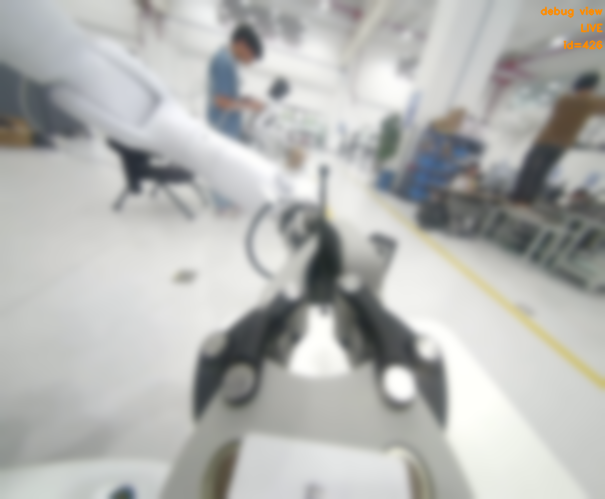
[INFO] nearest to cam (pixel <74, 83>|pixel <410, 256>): Pixel <74, 83>.
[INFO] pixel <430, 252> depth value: 2.72 m.
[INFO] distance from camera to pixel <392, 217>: 3.77 m.
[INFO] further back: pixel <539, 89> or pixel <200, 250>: Pixel <539, 89>.
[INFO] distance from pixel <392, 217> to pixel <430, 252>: 1.18 m.
